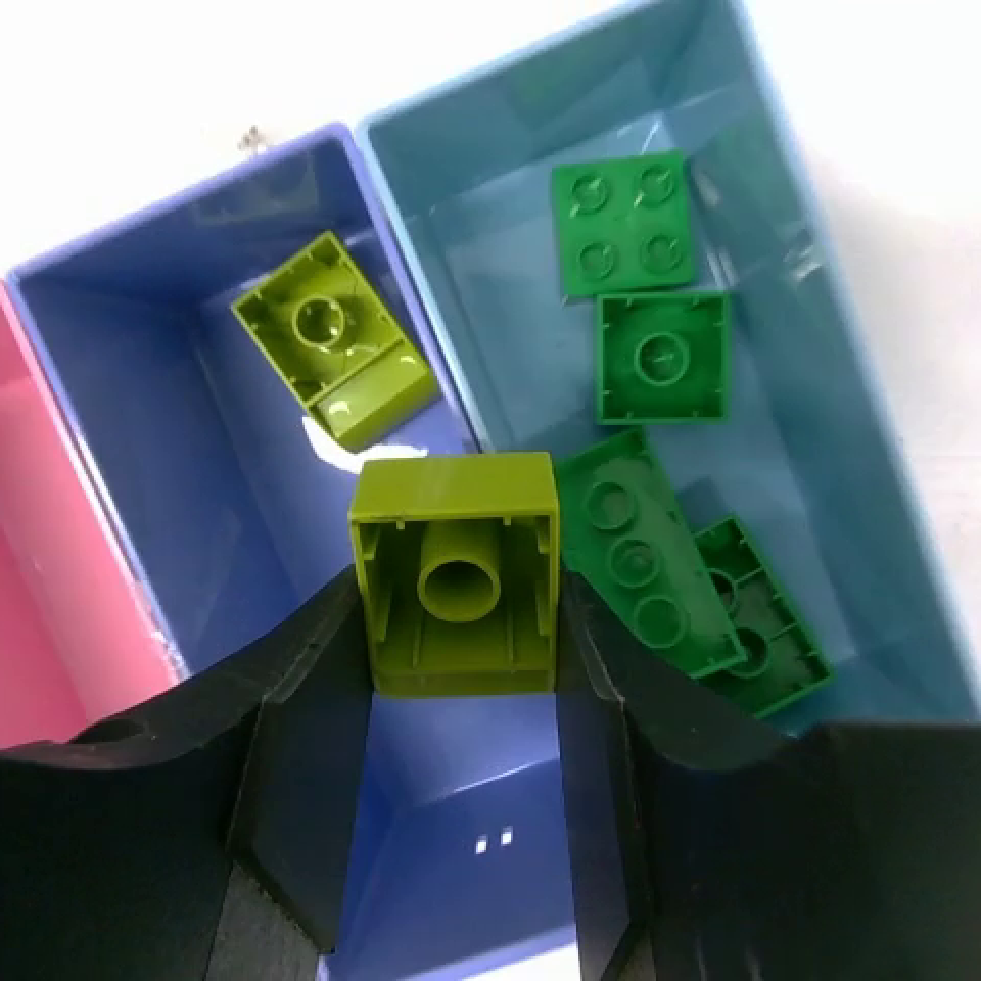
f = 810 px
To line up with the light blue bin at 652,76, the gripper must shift right.
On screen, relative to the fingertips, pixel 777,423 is higher.
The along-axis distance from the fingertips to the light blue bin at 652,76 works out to 10.2 centimetres.
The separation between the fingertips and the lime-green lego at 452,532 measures 2.3 centimetres.
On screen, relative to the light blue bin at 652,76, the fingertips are lower.
